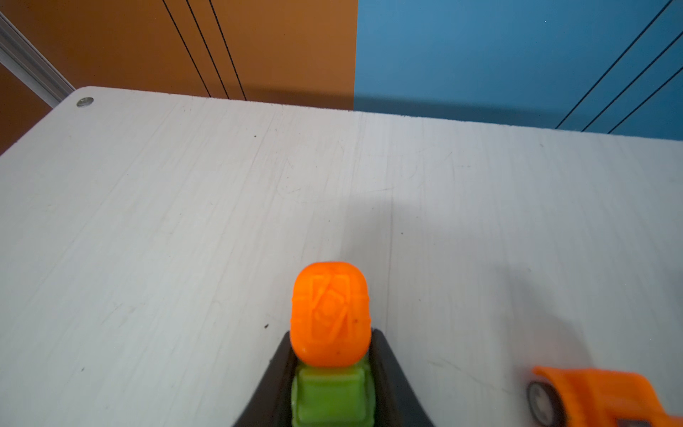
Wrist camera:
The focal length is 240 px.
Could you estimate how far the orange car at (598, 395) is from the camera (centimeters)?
7.3cm
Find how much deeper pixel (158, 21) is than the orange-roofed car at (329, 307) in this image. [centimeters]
28.6cm
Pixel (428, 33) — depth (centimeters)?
30.6cm
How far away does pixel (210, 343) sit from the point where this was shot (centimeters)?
10.3cm
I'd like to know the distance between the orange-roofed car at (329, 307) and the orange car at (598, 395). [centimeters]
8.5cm
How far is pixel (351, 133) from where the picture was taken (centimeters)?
16.3cm
